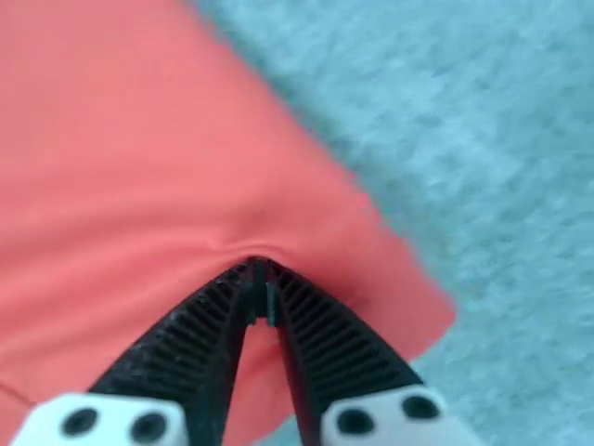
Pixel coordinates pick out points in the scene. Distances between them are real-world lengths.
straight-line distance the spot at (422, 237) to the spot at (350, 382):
0.069 meters
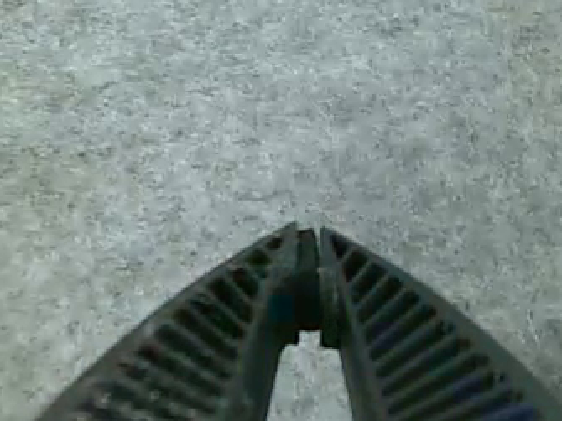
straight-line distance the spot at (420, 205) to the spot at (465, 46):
0.050 meters
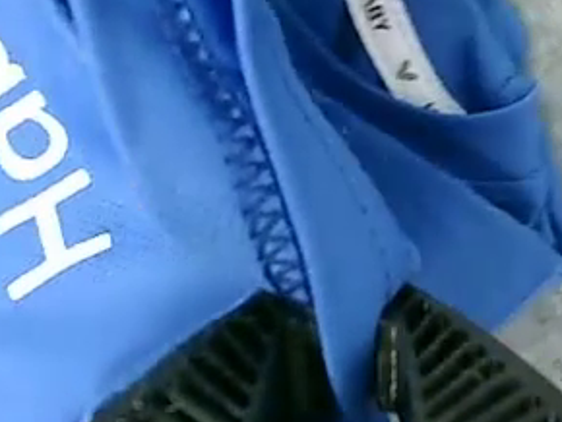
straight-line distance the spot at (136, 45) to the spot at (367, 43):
0.069 meters
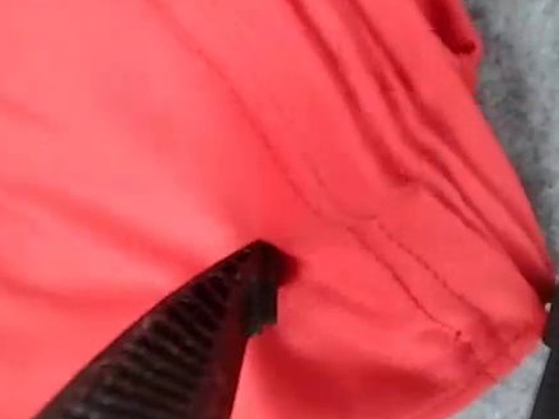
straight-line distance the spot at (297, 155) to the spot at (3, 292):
0.072 meters
